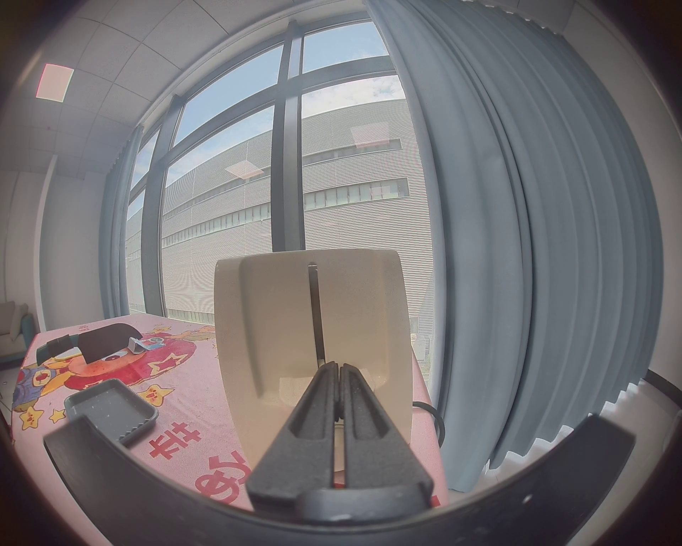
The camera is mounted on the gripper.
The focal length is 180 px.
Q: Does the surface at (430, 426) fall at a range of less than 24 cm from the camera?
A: Yes
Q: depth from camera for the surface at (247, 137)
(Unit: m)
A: 0.874 m
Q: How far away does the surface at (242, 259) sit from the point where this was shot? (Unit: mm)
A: 90 mm
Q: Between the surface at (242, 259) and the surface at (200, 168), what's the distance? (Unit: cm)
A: 148.9 cm
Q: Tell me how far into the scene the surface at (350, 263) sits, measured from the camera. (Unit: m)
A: 0.101 m
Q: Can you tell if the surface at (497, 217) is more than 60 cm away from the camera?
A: No
